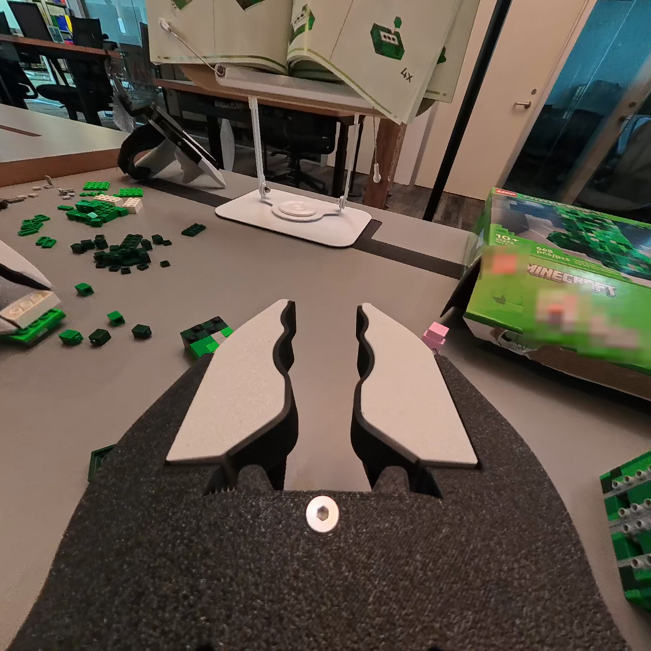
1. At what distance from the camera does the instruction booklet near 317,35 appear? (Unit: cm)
Somewhere near 26.6 cm.
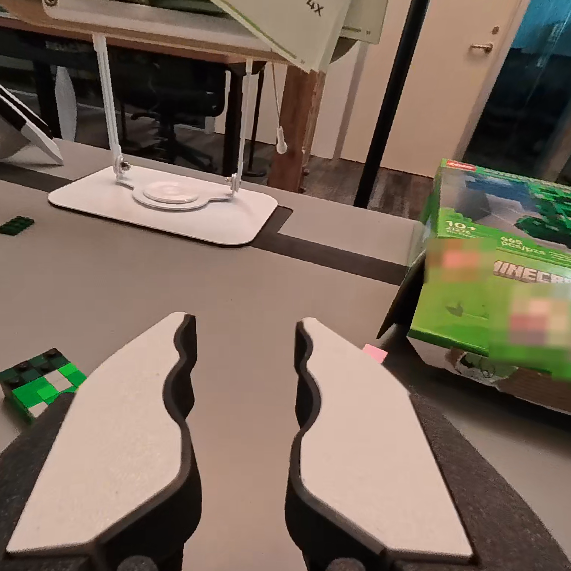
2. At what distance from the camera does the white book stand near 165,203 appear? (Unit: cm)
Somewhere near 44.2 cm.
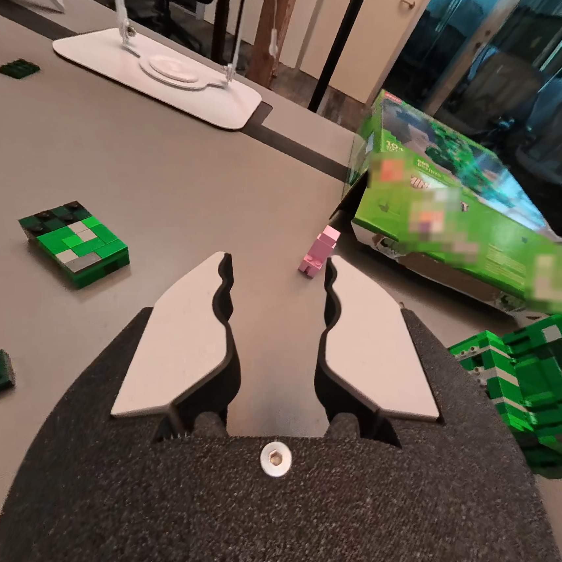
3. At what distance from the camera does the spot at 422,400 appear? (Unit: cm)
Somewhere near 6.4 cm.
